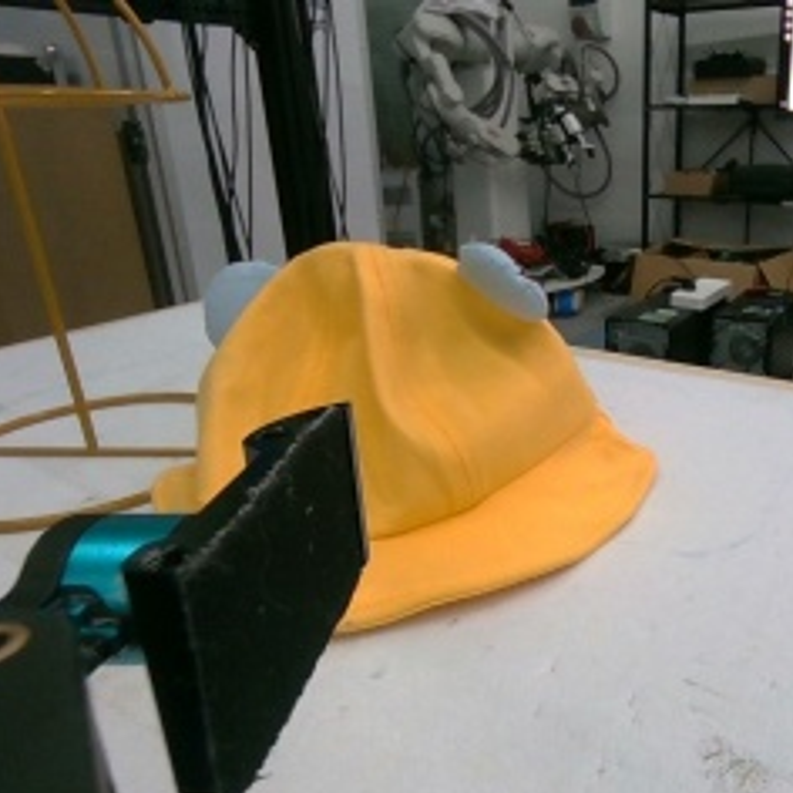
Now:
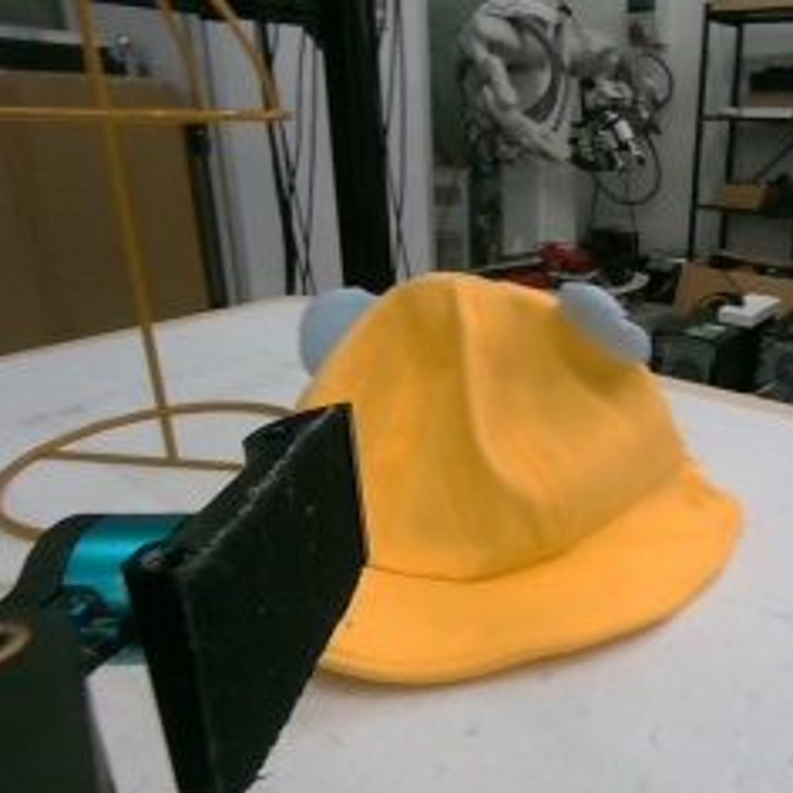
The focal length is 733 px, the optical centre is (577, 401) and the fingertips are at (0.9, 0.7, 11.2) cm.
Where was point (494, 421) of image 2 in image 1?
[398, 382]
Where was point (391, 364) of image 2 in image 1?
[296, 333]
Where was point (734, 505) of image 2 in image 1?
[647, 457]
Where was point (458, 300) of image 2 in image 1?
[358, 266]
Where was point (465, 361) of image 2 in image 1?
[366, 325]
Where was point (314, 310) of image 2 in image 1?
[217, 284]
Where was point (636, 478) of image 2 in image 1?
[546, 433]
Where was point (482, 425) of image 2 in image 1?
[385, 386]
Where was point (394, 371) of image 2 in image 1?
[300, 339]
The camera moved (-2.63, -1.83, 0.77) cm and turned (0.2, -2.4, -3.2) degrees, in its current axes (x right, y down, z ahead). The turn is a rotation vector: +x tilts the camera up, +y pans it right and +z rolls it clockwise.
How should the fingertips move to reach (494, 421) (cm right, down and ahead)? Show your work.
In image 1: (398, 382)
Lens distortion: small
Corrected for the turn = (398, 382) rotated by (-0.2, 2.4, 3.2) degrees = (431, 376)
Shift in x = 431 - 494 = -63 px
Pixels from centre = 431 - 577 = -146 px
Depth = (focal length * move right - pixels from centre * move ahead) / shift = (733 * (-2.63) - (-146) * 0.77) / (-63) = (-1927.79 - (-112.42)) / (-63) = -1815.37 / (-63) = 28.8 cm
Right of the camera = (x - centre x) * depth / focal length = (494 - 577) * 28.8 / 733 = -3.3 cm
Down from the camera = (y - centre y) * depth / focal length = (421 - 401) * 28.8 / 733 = 0.8 cm
Offset = (right, down, depth) - fingertips = (-3.3, 0.8, 28.8) - (0.9, 0.7, 11.2) = (-4.2, 0.1, 17.6) cm
Would closing now pinch that exact spot? no
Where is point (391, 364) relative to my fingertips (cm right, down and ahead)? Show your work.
In image 1: (296, 333)
Lens distortion: small
Corrected for the turn = (296, 333) rotated by (-0.2, 2.4, 3.2) degrees = (335, 322)
Shift in x = 335 - 391 = -56 px
Pixels from centre = 335 - 577 = -242 px
Depth = (focal length * move right - pixels from centre * move ahead) / shift = (733 * (-2.63) - (-242) * 0.77) / (-56) = (-1927.79 - (-186.34)) / (-56) = -1741.45 / (-56) = 31.1 cm
Right of the camera = (x - centre x) * depth / focal length = (391 - 577) * 31.1 / 733 = -7.9 cm
Down from the camera = (y - centre y) * depth / focal length = (364 - 401) * 31.1 / 733 = -1.6 cm
Offset = (right, down, depth) - fingertips = (-7.9, -1.6, 31.1) - (0.9, 0.7, 11.2) = (-8.8, -2.3, 19.9) cm
Would closing now pinch that exact spot? no
